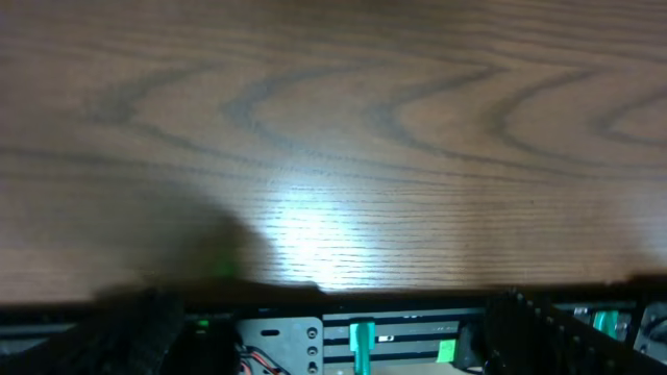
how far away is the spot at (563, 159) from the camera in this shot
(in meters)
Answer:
0.292
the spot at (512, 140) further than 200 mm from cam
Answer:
Yes
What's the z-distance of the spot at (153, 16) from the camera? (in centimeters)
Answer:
23.5
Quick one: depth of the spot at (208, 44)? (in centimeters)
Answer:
24.3
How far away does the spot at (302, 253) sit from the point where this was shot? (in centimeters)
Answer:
29.6
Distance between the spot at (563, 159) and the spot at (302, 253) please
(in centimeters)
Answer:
24.1
